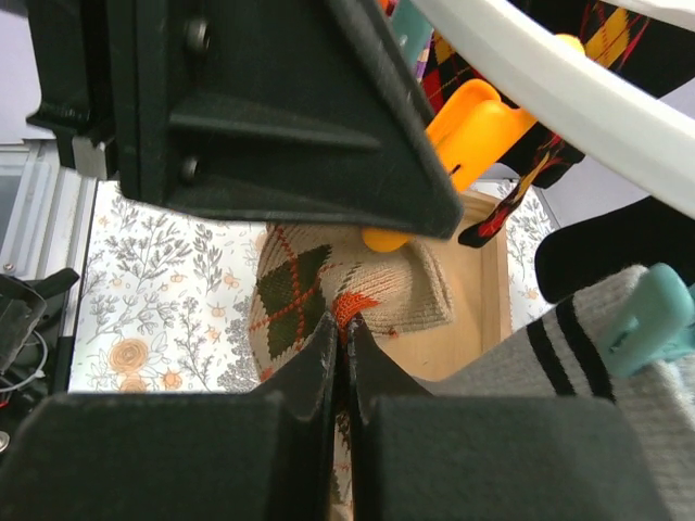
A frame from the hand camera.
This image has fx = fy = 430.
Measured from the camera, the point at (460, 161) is five inches away.
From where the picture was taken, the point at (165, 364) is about eighteen inches away.
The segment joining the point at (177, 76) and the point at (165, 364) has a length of seventeen inches.
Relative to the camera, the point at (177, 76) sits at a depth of three inches.
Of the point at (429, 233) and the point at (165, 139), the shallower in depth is the point at (165, 139).
